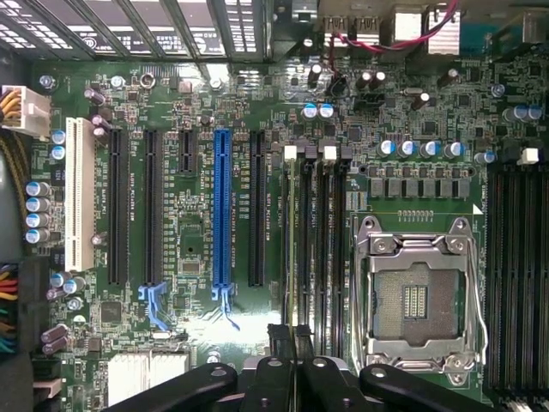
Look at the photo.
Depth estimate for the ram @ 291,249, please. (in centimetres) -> 20 centimetres
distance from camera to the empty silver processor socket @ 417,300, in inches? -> 8 inches
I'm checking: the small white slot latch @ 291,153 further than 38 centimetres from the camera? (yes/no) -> No
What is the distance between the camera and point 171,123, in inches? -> 8 inches
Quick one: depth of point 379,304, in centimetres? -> 20 centimetres
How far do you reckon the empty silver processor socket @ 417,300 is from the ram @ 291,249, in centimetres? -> 8 centimetres
